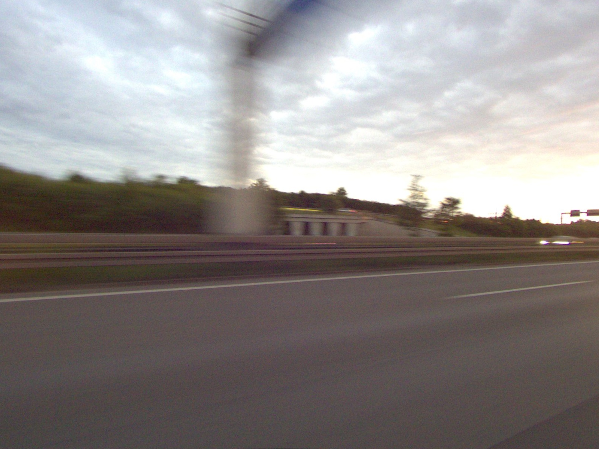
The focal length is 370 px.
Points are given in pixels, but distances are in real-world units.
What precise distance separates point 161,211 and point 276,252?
29619 mm

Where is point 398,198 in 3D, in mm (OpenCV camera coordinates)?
(14942, -3763, 56429)

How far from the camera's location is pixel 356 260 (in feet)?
46.5

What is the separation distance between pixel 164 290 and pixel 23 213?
31.1 m

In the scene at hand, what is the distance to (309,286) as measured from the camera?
30.8 ft

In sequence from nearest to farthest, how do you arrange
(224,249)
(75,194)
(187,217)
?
1. (224,249)
2. (75,194)
3. (187,217)

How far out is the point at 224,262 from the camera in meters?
10.5

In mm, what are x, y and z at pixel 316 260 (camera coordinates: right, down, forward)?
(572, 1163, 12542)

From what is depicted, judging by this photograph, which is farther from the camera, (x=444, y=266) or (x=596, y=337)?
(x=444, y=266)

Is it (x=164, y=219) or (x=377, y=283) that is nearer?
(x=377, y=283)

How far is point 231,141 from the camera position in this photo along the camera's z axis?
12.1 meters

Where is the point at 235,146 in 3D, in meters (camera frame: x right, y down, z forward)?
(-2.15, -2.52, 12.22)

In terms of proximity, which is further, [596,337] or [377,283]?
[377,283]

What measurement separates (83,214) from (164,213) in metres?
7.67

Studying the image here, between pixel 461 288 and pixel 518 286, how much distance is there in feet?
6.27

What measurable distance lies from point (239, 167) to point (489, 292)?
8118mm

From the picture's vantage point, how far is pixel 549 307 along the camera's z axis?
7.59 m

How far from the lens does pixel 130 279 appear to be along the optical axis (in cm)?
888

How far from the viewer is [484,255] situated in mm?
18213

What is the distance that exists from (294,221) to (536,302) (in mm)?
53875

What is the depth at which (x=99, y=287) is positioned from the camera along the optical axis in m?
8.34

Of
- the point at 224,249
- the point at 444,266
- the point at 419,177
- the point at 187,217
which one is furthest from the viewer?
the point at 419,177

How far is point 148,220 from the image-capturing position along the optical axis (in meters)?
36.9
